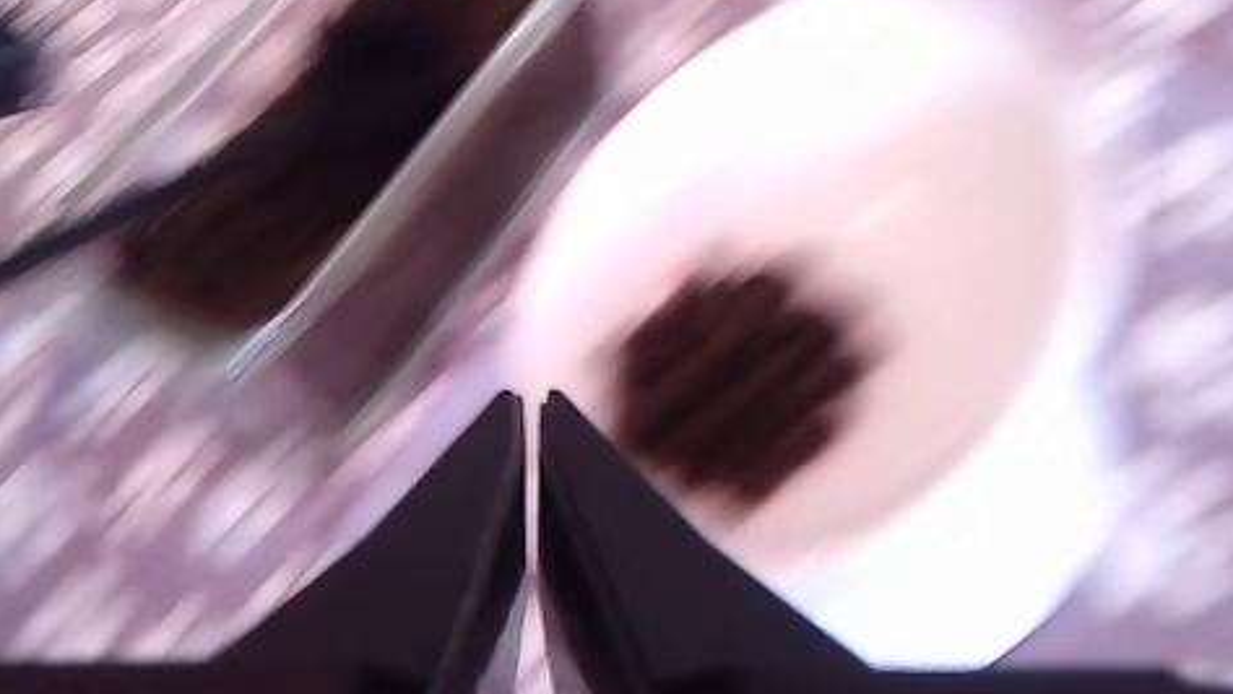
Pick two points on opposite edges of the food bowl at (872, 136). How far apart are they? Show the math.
Real size ≈ 13.1 cm
Edge pixels: (643, 102), (1101, 474)
Size in the image = √((1101 − 643)² + (474 − 102)²) = 590 px
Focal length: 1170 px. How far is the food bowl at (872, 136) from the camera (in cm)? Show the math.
Depth = focal length × real size ÷ size in the image = 1170 × 13.1 ÷ 590 = 26.0 cm
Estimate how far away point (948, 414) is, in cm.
21.6
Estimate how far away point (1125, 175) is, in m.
0.303
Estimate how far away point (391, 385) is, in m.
0.336
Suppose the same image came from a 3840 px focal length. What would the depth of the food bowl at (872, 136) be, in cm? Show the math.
Depth = focal length × real size ÷ size in the image = 3840 × 13.1 ÷ 590 = 85.3 cm
